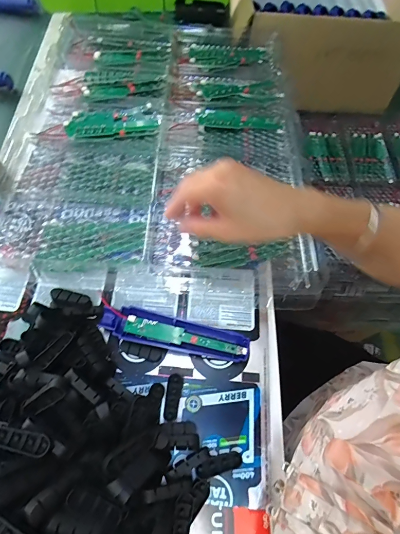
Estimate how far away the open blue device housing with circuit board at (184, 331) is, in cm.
36.9
